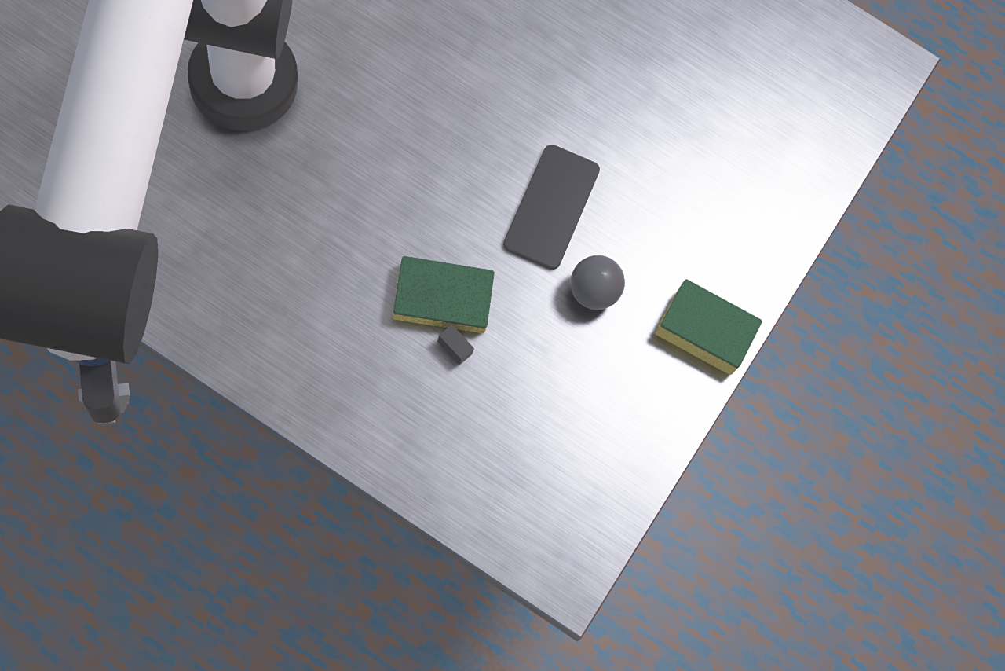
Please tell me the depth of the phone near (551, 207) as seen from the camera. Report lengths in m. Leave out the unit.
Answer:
1.90
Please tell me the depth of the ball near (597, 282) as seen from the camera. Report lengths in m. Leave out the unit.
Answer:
1.82
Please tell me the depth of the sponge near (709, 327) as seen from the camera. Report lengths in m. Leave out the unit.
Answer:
1.85
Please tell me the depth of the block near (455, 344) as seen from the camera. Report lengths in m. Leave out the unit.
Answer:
1.82
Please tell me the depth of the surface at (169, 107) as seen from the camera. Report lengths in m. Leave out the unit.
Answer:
1.89
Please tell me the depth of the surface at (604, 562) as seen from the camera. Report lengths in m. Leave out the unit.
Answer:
1.78
